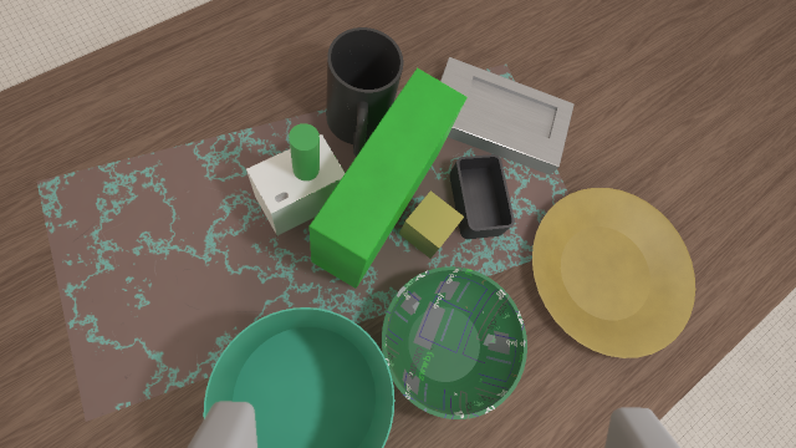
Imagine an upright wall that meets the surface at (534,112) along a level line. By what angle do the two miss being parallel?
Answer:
around 90°
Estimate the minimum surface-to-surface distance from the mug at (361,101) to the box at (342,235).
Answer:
around 10 millimetres
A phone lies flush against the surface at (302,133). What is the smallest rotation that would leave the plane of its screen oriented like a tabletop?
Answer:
around 0°
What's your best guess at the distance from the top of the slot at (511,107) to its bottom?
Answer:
around 6 millimetres
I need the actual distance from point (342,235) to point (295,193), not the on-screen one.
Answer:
around 85 millimetres
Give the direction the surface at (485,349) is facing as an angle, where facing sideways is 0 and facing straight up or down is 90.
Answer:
around 46°
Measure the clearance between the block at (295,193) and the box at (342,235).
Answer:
around 6 millimetres
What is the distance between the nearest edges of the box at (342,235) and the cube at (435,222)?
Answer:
around 8 millimetres
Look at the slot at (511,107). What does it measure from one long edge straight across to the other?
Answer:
around 43 millimetres
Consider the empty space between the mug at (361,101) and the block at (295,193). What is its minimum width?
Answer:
around 24 millimetres
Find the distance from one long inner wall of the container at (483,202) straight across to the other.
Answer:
around 45 millimetres
